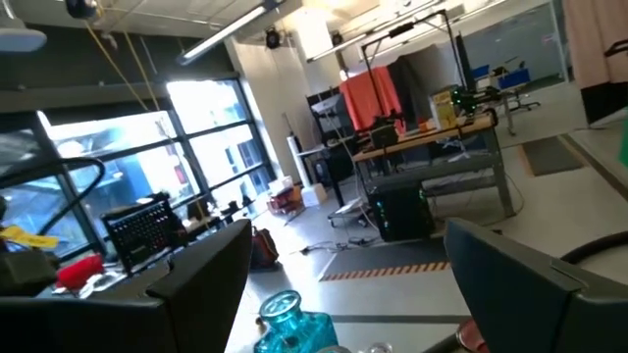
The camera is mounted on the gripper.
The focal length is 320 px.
> In this picture, the blue vase is left of the gripper or right?
left
> How far is it, along the gripper's heading, from the fingertips to the blue vase, in centimetres? No need to be exact. Just the number.
15
> Which direction, up or down in its own view, must the hand go to point right at the blue vase?
down
